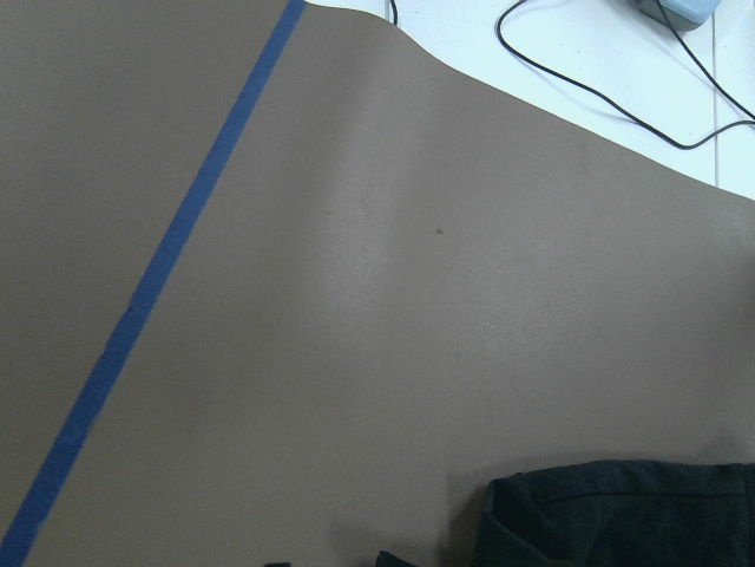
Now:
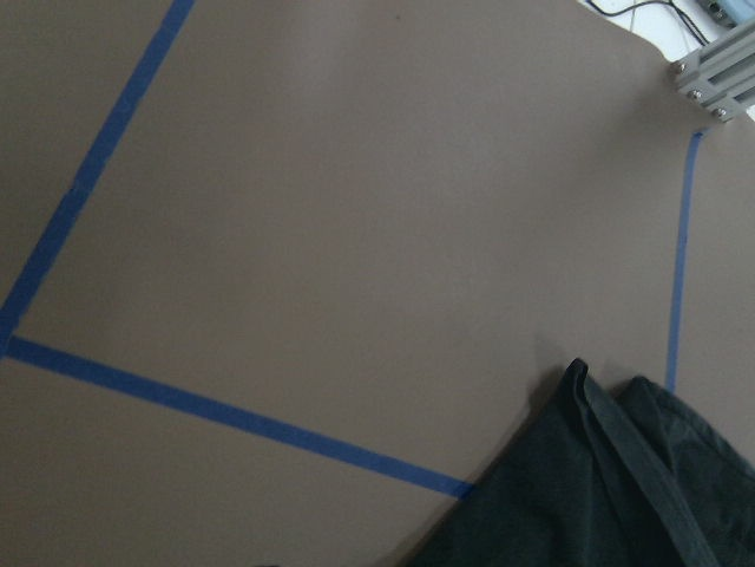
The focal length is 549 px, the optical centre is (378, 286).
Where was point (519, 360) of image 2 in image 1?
out of view
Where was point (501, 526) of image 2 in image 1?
out of view
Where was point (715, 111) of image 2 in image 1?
out of view
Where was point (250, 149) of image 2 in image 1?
[246, 465]
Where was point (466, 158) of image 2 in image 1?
[544, 418]
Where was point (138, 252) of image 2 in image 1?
out of view
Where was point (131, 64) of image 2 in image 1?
[87, 370]
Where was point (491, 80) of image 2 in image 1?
[565, 298]
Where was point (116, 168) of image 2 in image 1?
[54, 534]
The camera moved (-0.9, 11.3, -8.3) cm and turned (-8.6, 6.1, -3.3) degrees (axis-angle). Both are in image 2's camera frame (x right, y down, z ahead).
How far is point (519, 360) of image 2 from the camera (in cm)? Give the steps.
Match in image 1: out of view, so can't triangulate
Estimated depth ≈ 34.6 cm
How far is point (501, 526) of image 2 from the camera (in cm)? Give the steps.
Match in image 1: out of view, so can't triangulate
Estimated depth ≈ 31.3 cm
